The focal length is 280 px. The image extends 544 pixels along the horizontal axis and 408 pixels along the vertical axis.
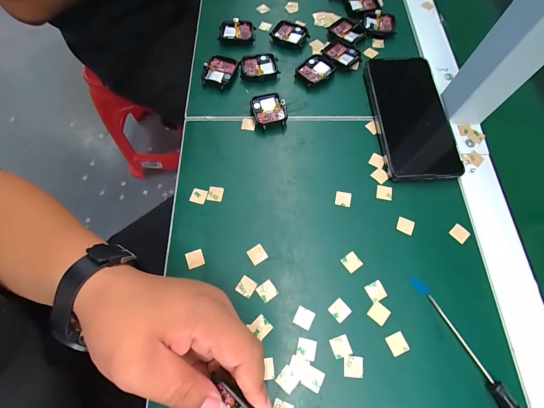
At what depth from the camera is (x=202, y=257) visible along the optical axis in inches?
10.31

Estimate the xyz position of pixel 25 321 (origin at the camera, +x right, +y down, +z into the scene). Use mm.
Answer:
(-210, 99, 237)

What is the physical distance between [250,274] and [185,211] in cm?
9.0

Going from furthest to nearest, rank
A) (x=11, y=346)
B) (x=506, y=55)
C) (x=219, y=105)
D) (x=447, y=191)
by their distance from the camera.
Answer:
(x=219, y=105) → (x=447, y=191) → (x=506, y=55) → (x=11, y=346)

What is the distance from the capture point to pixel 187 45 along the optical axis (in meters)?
0.523

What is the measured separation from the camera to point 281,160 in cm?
30.2

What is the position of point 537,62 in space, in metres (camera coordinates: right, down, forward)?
(0.235, -0.126, 0.247)

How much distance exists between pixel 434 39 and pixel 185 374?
464mm

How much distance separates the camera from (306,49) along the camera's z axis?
372mm

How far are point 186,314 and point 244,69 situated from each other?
0.297 meters

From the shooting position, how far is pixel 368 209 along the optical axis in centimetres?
28.4

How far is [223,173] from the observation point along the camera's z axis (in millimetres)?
296

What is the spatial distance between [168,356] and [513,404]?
0.256 meters

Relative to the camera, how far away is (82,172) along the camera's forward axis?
1.140 metres

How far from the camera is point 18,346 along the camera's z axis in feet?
0.734

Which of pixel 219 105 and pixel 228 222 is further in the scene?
pixel 219 105

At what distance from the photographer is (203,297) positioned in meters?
0.186

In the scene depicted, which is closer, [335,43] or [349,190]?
[349,190]

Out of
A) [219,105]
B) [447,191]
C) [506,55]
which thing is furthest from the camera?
[219,105]

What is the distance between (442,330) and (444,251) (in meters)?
0.073

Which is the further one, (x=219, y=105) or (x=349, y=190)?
(x=219, y=105)

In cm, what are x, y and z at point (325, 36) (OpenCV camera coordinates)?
(7.4, -23.0, 38.3)

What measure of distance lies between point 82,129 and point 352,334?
4.484ft
